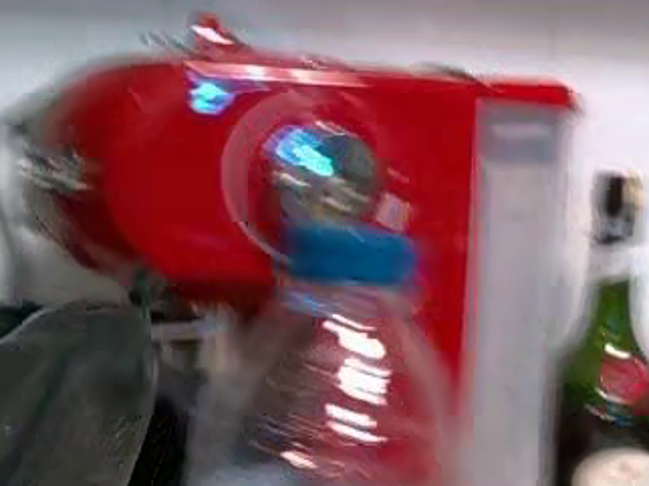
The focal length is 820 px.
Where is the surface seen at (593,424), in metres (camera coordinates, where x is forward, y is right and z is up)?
(0.516, 0.171, -0.115)

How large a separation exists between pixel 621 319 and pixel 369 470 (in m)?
0.40

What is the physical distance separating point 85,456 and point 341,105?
274 mm

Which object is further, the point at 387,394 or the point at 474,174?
the point at 474,174

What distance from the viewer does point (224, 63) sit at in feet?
1.11

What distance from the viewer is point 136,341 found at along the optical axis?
0.09m

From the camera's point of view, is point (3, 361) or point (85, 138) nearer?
point (3, 361)

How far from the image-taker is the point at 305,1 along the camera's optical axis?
55.5cm

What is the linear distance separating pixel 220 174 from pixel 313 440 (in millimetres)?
175

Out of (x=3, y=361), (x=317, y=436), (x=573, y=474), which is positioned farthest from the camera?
(x=573, y=474)

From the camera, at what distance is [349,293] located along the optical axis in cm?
17.8

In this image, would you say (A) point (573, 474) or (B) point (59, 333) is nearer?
(B) point (59, 333)

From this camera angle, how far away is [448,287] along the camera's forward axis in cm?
35.6

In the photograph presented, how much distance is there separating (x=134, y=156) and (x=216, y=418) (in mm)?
169

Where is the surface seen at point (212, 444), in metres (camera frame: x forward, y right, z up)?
(0.180, -0.024, -0.044)

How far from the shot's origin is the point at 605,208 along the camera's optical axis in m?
0.53

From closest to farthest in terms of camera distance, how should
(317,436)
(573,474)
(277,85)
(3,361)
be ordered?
1. (3,361)
2. (317,436)
3. (277,85)
4. (573,474)

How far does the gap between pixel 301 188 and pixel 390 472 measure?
0.17 metres

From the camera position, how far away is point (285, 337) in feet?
0.59

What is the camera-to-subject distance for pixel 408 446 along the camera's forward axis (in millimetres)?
180

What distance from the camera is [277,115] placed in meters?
0.33

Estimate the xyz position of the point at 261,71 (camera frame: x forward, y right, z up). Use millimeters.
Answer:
(337, -26, 70)
